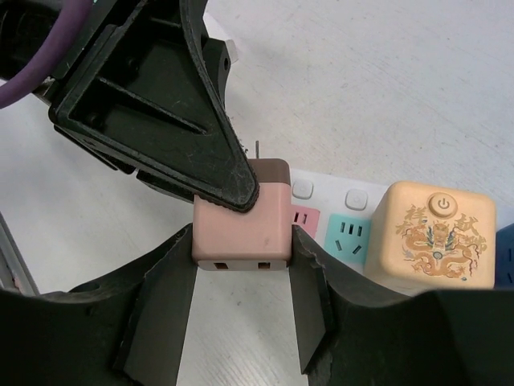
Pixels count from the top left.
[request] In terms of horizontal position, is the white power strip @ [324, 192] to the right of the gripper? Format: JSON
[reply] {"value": true}
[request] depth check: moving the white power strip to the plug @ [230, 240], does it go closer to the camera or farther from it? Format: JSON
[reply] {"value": "closer"}
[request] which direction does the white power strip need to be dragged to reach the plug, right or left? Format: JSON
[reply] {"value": "left"}
